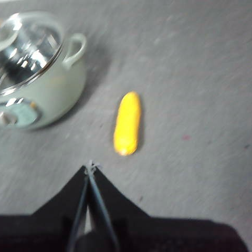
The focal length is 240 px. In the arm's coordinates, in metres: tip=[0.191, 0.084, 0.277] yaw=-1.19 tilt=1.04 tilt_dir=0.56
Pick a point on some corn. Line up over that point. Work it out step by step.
Corn: at (127, 123)
Spot straight below the gripper: (142, 251)
Error right in the image ≈ 0.000 m
Error up in the image ≈ 0.195 m
Image right, in the arm's axes = (cos(yaw), sin(yaw)) = (cos(-1.19), sin(-1.19)) = (0.372, -0.928)
Image up, in the arm's axes = (-sin(yaw), cos(yaw)) = (0.928, 0.372)
Move = error right × image right + error up × image up = 0.000 × (0.372, -0.928) + 0.195 × (0.928, 0.372) = (0.181, 0.073) m
New position = tip + move = (0.191, 0.084) + (0.181, 0.073) = (0.372, 0.157) m
Distance to move = √(0.181² + 0.073²) = 0.195 m
Lined up before moving (within 0.02 m)? 0.195 ≥ 0.02, so no
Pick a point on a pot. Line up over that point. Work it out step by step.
Pot: at (32, 83)
Spot straight below the gripper: (142, 251)
Error right in the image ≈ -0.145 m
Error up in the image ≈ 0.241 m
Image right, in the arm's axes = (cos(yaw), sin(yaw)) = (cos(-1.19), sin(-1.19)) = (0.372, -0.928)
Image up, in the arm's axes = (-sin(yaw), cos(yaw)) = (0.928, 0.372)
Move = error right × image right + error up × image up = -0.145 × (0.372, -0.928) + 0.241 × (0.928, 0.372) = (0.170, 0.224) m
New position = tip + move = (0.191, 0.084) + (0.170, 0.224) = (0.361, 0.308) m
Distance to move = √(0.170² + 0.224²) = 0.281 m
Lined up before moving (within 0.02 m)? 0.281 ≥ 0.02, so no
